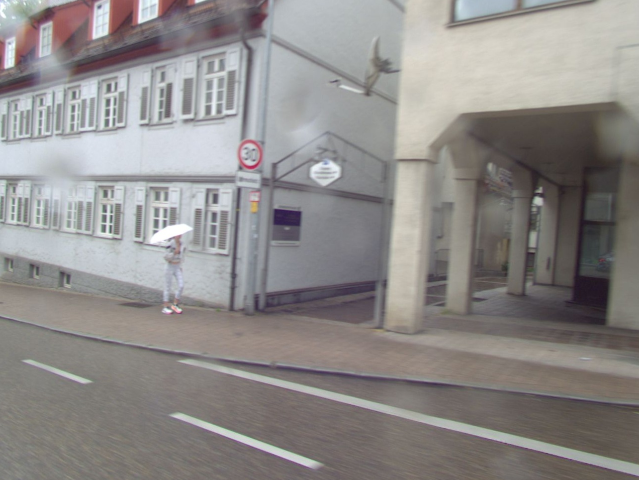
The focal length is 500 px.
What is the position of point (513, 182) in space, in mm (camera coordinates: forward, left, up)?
(15259, -5553, 1621)

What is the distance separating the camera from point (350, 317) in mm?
13685

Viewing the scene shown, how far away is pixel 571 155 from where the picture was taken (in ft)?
39.3

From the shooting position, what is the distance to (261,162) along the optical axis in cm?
961

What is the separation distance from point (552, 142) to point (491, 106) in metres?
3.61

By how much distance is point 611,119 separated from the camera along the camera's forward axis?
333 inches

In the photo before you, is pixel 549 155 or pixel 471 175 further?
pixel 549 155

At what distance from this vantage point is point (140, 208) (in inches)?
477

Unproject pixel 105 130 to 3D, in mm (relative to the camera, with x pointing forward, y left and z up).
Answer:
(13135, 5960, 2971)

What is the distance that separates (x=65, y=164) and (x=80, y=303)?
4.80 metres

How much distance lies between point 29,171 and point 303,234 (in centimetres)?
1025

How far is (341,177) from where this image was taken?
9226mm

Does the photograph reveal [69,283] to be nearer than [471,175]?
No

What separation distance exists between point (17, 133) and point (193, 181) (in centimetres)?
968

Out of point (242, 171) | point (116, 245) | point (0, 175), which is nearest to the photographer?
point (242, 171)

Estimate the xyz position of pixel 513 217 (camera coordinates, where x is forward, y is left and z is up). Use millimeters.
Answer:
(15396, -5608, 634)

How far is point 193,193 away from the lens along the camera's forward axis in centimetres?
1109

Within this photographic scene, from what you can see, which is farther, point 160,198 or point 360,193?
point 360,193

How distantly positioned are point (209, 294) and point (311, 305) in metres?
2.43

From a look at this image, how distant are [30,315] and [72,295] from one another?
3.55 meters

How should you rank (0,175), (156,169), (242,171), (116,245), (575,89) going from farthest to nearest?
(0,175) > (116,245) > (156,169) > (242,171) > (575,89)

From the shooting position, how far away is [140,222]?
12.1 m

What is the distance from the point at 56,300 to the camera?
12123 millimetres
